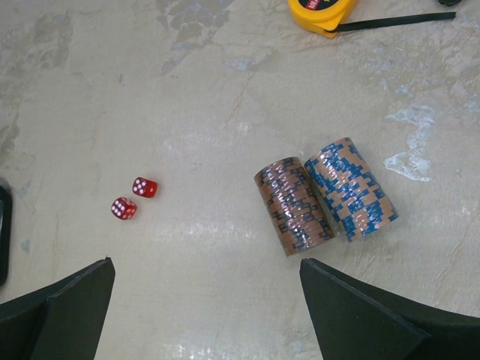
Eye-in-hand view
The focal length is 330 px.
Compared with the fingertips, the red die @ 145,187 sits off to the side by 60 mm left.
From the viewpoint of this photo, the red die @ 145,187 is 318 mm away.
